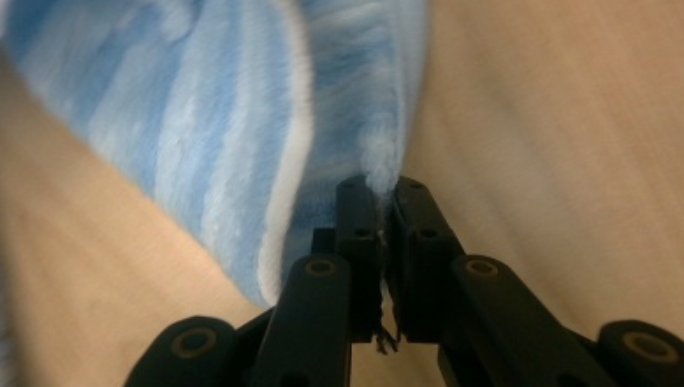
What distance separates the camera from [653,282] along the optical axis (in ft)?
0.40

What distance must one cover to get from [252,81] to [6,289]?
0.318 feet

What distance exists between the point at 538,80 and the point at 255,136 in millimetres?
83

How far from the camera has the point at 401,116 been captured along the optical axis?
0.09 meters

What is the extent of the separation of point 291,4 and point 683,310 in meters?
0.15

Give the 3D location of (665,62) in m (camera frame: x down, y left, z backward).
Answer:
(-0.039, -0.096, -0.113)

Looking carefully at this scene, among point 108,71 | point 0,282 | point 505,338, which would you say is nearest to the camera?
point 505,338

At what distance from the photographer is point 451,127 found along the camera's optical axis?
11.2 cm

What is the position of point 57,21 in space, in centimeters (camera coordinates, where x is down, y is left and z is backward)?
(-3.8, 6.3, -8.3)

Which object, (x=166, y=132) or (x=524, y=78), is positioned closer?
(x=166, y=132)

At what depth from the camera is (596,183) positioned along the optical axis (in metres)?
0.12

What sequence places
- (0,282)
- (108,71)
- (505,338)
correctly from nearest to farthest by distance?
(505,338) → (108,71) → (0,282)

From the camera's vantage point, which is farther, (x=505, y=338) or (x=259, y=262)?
(x=259, y=262)

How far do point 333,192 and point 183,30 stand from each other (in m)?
0.05

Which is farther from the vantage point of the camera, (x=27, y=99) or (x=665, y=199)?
(x=665, y=199)

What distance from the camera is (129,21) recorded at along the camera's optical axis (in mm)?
85

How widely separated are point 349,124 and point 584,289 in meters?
0.10

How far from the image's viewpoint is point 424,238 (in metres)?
0.07

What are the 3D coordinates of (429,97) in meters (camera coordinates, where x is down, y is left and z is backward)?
(-0.028, -0.025, -0.110)

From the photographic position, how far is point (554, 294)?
0.12 meters

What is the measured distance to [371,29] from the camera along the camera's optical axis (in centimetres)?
8.9

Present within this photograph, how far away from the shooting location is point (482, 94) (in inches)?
4.37
